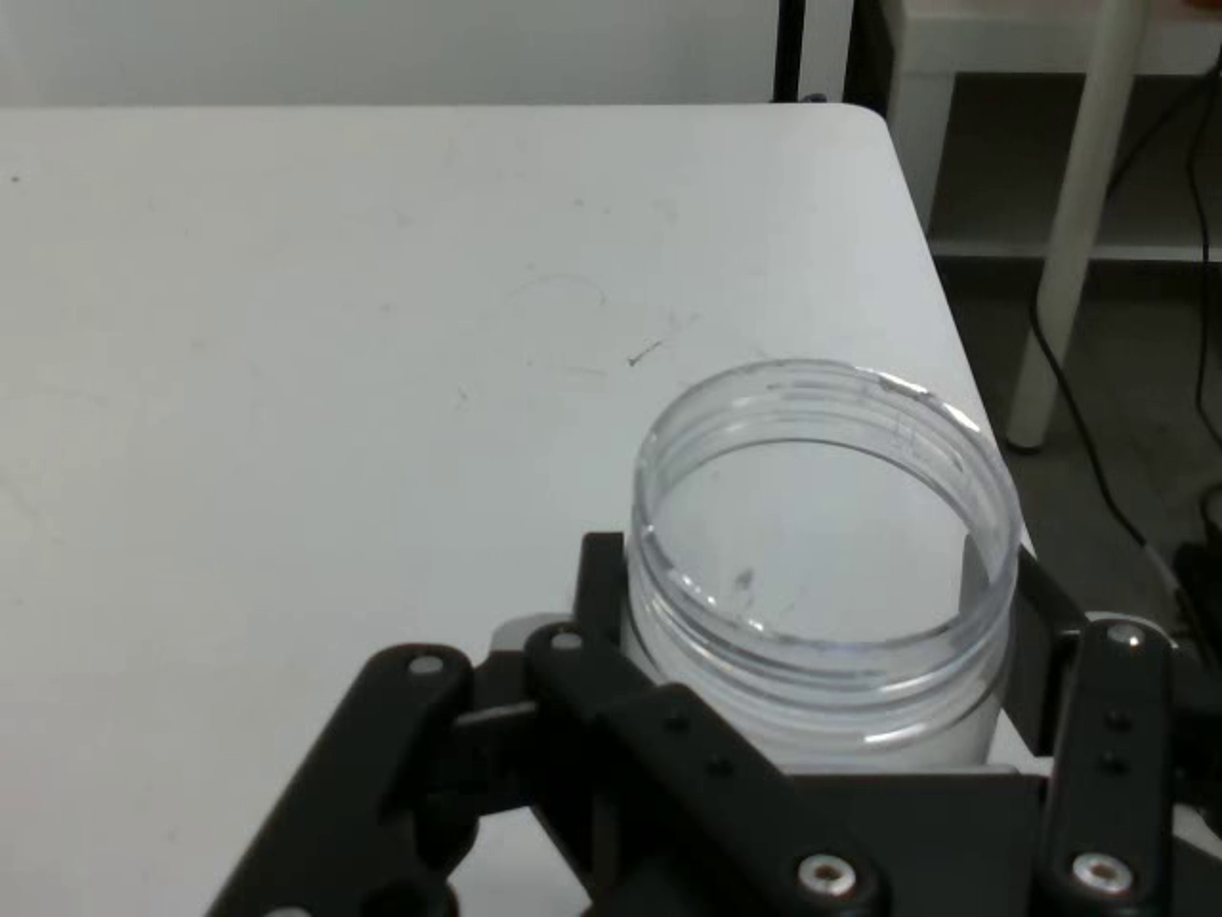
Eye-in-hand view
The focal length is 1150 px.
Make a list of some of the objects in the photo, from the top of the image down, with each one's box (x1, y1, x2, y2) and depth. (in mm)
1. white table: [882, 0, 1222, 227], 1065 mm
2. black cable: [1106, 67, 1218, 197], 1098 mm
3. white table: [0, 105, 985, 917], 503 mm

